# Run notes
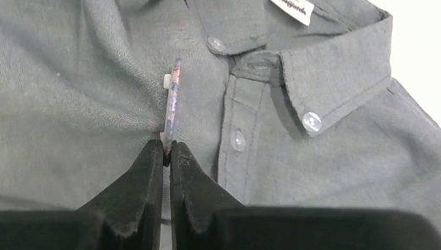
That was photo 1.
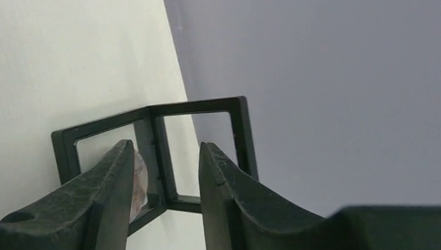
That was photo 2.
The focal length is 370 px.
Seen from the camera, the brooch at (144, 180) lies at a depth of 22 cm.
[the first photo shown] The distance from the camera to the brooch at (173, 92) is 19 cm.
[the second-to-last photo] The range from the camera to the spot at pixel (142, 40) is 21 cm.
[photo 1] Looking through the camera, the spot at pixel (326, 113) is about 24 cm away.
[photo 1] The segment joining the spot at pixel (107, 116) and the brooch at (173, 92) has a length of 4 cm.
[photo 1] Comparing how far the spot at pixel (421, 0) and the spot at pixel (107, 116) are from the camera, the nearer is the spot at pixel (107, 116).
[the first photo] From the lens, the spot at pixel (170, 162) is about 13 cm away.
